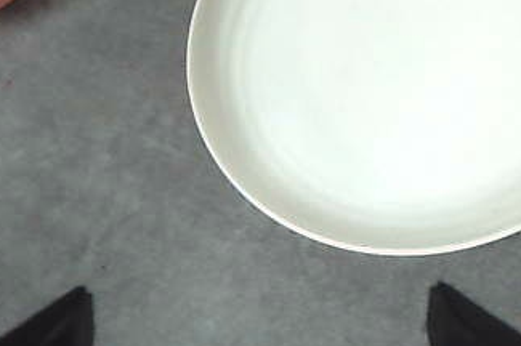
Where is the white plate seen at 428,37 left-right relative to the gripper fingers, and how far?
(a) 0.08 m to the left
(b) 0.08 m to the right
b
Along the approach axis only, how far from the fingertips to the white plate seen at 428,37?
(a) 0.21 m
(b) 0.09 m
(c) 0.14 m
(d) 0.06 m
a
